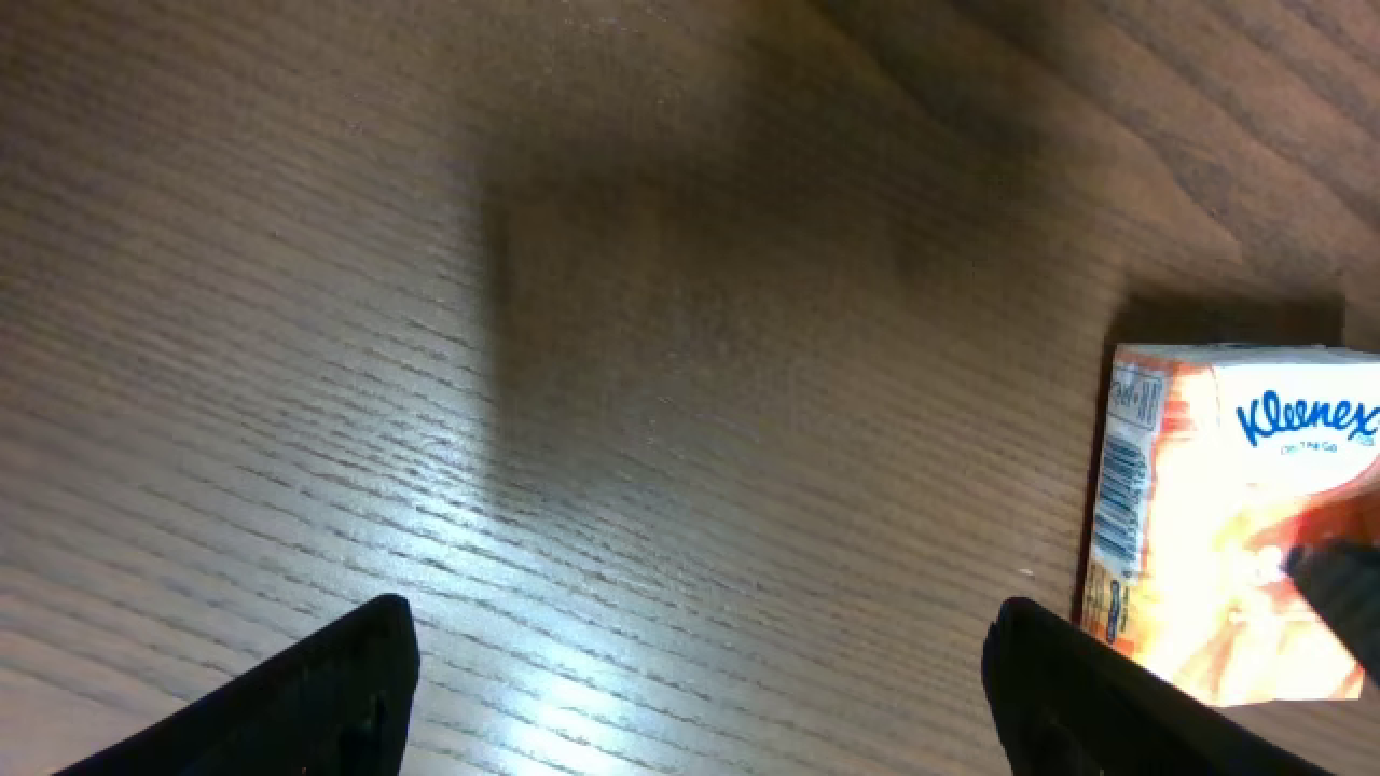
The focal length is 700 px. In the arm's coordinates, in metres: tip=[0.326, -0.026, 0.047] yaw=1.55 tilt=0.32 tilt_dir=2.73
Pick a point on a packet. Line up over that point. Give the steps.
Packet: pixel (1238, 477)
Going straight down, the gripper lands at: (656, 500)
Offset right in the picture ~ 0.112 m
Offset up in the picture ~ 0.011 m
Picture right, in the arm's axes = (cos(yaw), sin(yaw)) = (cos(1.55), sin(1.55)) = (0.021, 1.000)
Picture up, in the arm's axes = (-sin(yaw), cos(yaw)) = (-1.000, 0.021)
Move = offset right * picture right + offset up * picture up = 0.112 * (0.021, 1.000) + 0.011 * (-1.000, 0.021) = (-0.009, 0.112) m
Target = tip + move = (0.326, -0.026) + (-0.009, 0.112) = (0.317, 0.086) m
Length of the move = sqrt((-0.009)**2 + 0.112**2) = 0.112 m
Lined up before moving (within 0.02 m)? 0.112 >= 0.02, so no
